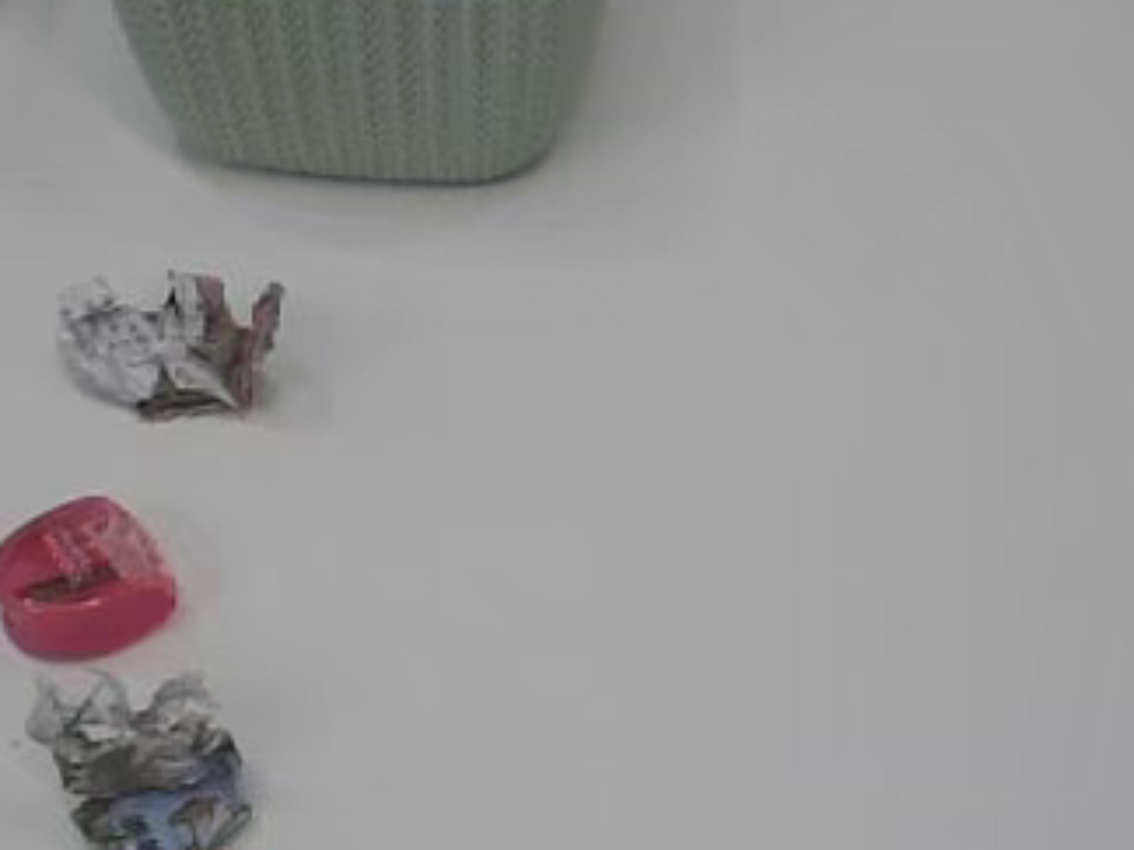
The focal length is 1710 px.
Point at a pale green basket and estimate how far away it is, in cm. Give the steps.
Position in the image: (365, 36)
Edge pixels: (127, 38), (593, 38)
Size in pixels = 593 - 127 = 466 px
Real size ≈ 13.5 cm
Depth = focal length × real size / size in pixels = 1710 × 13.5 / 466 = 49.5 cm
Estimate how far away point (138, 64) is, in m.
0.514
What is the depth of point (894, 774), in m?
0.402
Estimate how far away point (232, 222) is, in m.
0.520
